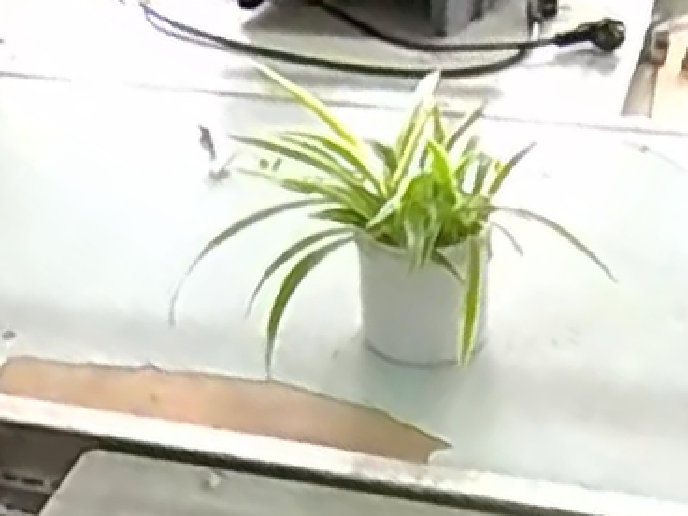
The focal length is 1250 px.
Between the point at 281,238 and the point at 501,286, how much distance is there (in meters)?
0.185

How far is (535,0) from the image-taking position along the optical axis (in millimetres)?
1448

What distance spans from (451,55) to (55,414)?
0.701 metres

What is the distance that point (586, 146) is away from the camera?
1103mm

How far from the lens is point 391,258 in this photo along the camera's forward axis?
85.0cm

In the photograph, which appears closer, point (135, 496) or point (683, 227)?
point (135, 496)

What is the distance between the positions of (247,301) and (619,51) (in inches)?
25.49

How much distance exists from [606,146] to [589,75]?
0.764ft

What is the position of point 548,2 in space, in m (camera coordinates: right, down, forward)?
(0.238, -0.297, 1.440)

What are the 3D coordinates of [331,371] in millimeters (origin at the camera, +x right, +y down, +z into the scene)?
(-8, 79, 884)

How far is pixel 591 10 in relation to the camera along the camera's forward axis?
142.1 cm

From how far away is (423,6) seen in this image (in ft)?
4.733

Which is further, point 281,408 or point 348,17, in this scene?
point 348,17

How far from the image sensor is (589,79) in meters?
1.319

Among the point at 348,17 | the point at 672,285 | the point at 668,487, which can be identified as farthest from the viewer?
the point at 348,17

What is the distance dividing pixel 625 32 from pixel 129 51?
67.8 centimetres

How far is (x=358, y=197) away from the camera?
857 mm

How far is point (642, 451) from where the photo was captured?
0.798 meters

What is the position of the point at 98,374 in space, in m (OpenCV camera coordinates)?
(-0.173, 0.082, 0.898)

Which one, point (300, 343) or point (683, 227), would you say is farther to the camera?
point (683, 227)

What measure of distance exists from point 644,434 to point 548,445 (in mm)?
63

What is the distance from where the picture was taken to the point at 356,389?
0.866 m

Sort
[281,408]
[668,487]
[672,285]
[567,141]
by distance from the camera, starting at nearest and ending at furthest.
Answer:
1. [668,487]
2. [281,408]
3. [672,285]
4. [567,141]
